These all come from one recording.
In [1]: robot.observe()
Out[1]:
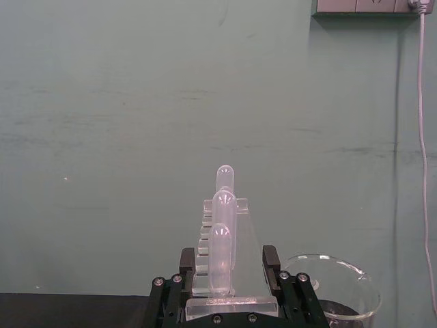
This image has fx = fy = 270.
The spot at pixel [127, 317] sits 14.0 inches from the camera.
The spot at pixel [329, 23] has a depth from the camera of 24.2 inches.
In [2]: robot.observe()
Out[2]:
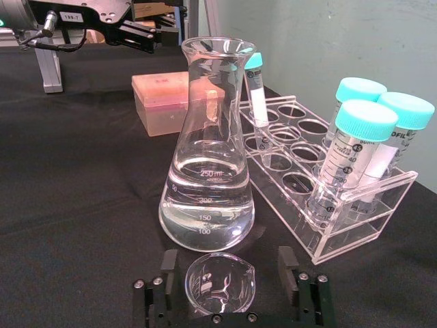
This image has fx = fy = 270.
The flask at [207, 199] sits 7.8 inches from the camera.
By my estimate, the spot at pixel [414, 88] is 24.2 inches from the camera.
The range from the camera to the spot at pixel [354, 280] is 8.2 inches.
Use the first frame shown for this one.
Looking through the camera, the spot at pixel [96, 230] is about 30.1 inches away.
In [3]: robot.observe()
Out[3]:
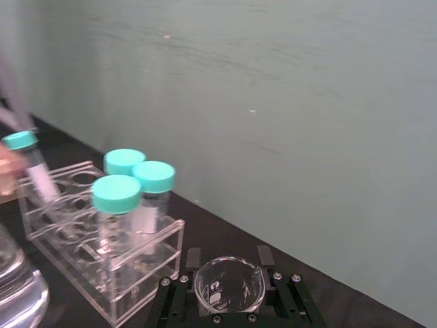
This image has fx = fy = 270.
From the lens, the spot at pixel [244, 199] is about 31.7 inches away.
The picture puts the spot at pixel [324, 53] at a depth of 22.0 inches.
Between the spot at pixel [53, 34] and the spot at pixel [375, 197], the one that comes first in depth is the spot at pixel [375, 197].
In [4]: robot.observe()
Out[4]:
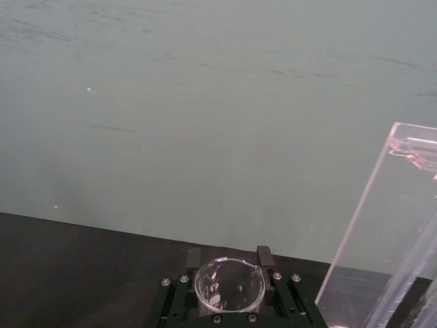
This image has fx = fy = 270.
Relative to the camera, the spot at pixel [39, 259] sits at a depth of 10.1 inches.
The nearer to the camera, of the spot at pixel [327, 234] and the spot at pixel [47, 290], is the spot at pixel [47, 290].
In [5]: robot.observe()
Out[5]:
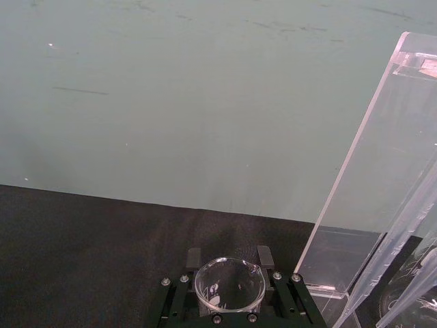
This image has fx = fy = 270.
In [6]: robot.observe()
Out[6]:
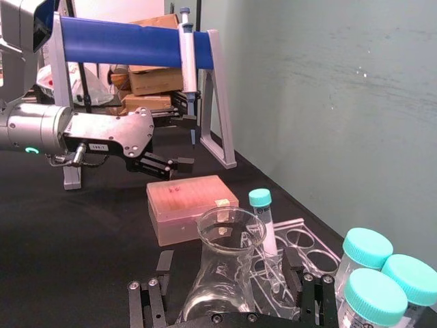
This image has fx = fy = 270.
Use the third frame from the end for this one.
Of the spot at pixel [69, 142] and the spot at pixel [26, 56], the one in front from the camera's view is the spot at pixel [26, 56].
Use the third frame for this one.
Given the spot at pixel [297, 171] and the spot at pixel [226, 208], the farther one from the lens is the spot at pixel [226, 208].
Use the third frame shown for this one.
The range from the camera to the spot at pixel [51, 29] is 42.0 inches.
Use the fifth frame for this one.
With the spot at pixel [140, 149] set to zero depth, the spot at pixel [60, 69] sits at -4.1 inches.
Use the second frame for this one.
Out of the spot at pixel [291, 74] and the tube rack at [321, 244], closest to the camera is the tube rack at [321, 244].
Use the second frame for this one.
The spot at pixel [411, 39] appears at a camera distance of 23.5 inches.
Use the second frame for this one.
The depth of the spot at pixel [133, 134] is 13.9 inches.
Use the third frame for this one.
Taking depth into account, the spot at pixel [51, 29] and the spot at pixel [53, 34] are 0.8 inches apart.
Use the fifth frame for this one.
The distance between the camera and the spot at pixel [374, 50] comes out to 19.8 inches.
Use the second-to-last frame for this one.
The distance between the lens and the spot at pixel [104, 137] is 25.3 inches.
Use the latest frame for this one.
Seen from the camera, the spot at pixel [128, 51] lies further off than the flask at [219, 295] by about 10.8 inches.
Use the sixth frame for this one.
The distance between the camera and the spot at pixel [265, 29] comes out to 42.3 inches.
